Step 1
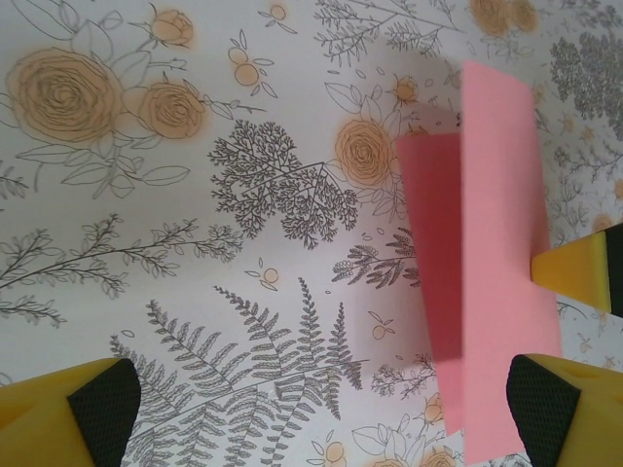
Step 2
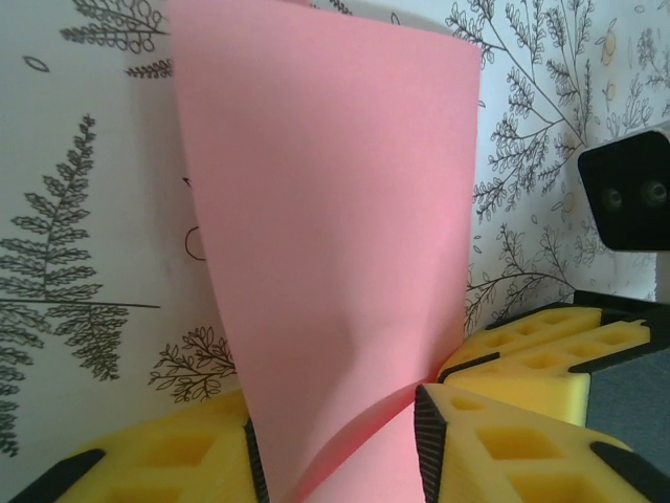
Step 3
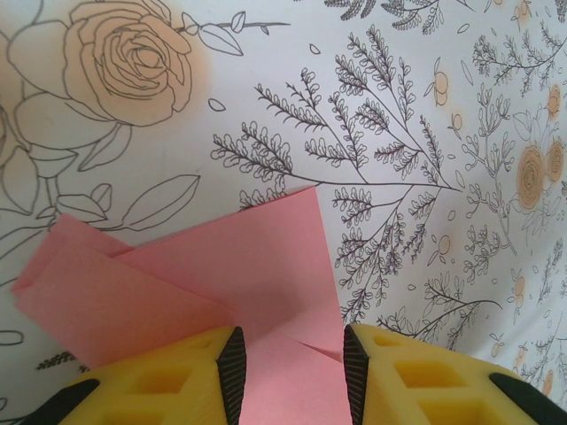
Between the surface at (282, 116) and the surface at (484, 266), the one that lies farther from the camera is the surface at (484, 266).
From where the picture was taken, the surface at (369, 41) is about 5 inches away.
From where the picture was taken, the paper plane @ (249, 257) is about 4 inches away.
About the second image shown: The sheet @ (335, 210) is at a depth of 4 inches.
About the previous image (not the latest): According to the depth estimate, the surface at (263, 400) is 3 inches from the camera.
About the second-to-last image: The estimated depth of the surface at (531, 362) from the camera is 5 inches.
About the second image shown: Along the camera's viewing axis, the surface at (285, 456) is 4 inches out.
